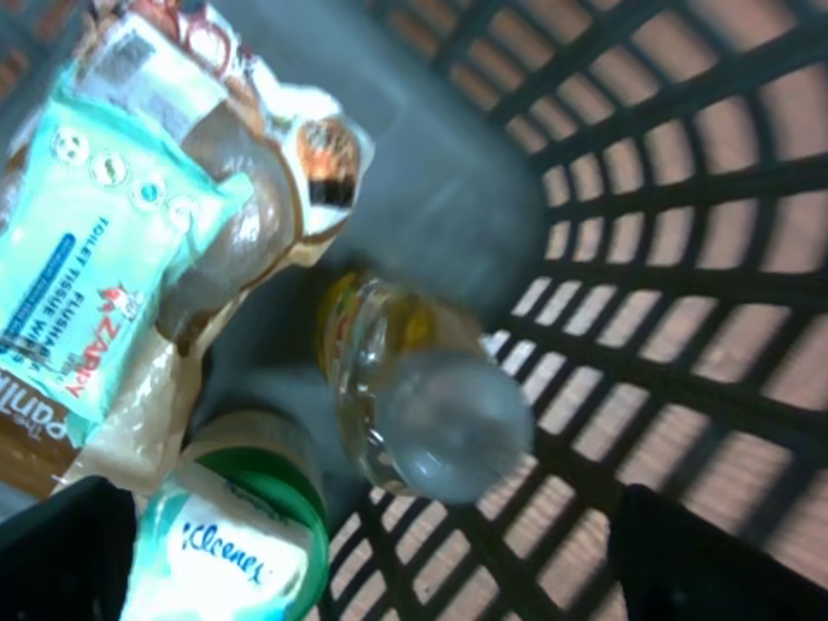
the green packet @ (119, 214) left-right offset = left: 9 centimeters
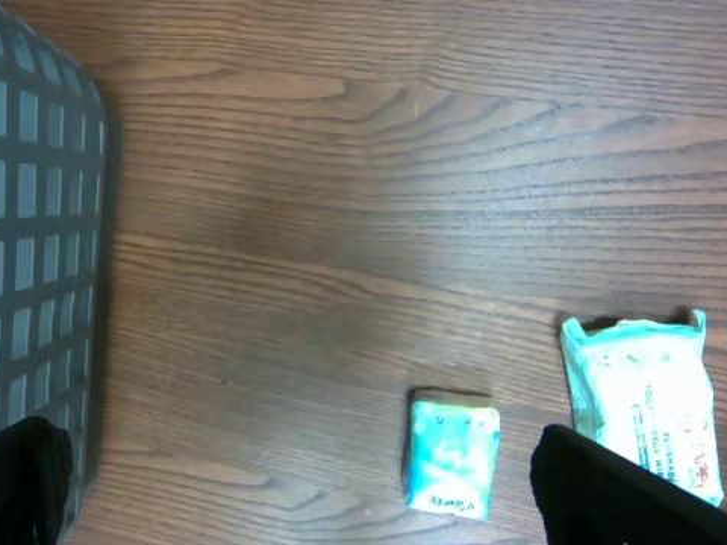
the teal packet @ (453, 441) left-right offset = right: 10 centimeters
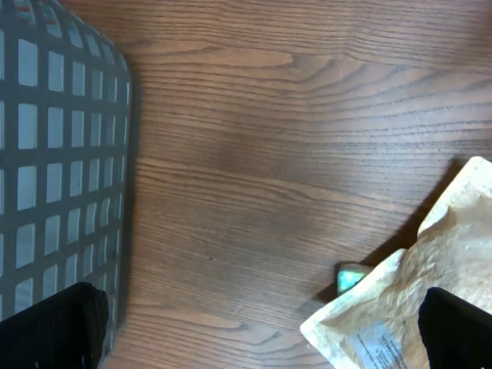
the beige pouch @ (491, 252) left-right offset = right: 17 centimeters
